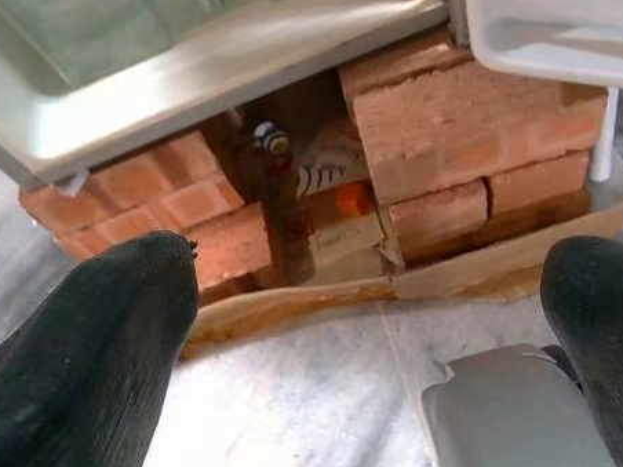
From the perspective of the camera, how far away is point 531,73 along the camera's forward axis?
376mm

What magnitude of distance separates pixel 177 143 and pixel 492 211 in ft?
1.038

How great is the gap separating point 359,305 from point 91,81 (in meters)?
0.358

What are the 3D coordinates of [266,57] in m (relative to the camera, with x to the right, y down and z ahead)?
(-0.040, -0.160, 0.513)

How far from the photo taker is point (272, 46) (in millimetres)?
516

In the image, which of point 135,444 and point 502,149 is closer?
point 135,444

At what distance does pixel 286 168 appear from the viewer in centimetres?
74.9

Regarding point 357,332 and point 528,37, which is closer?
point 528,37

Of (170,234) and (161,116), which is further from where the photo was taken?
(161,116)

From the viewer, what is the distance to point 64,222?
60.8 centimetres

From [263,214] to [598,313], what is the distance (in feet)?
1.890

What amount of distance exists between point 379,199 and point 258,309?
0.185 metres

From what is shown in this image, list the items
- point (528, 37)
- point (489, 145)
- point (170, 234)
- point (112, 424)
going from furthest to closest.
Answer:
point (489, 145), point (528, 37), point (170, 234), point (112, 424)

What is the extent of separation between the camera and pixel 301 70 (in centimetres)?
51.5

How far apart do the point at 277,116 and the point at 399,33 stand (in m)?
0.325

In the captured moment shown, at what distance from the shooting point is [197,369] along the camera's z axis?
64.1 cm

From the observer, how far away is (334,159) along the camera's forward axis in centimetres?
73.4

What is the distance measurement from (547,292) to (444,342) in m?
0.499

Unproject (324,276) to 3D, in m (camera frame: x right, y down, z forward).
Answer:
(0.015, 0.049, 0.651)

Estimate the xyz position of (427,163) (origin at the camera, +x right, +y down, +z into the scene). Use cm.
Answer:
(10.2, -6.1, 48.8)

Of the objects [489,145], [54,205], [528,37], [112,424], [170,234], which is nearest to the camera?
[112,424]

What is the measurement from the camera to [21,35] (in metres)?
0.521

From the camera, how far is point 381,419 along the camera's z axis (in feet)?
1.821
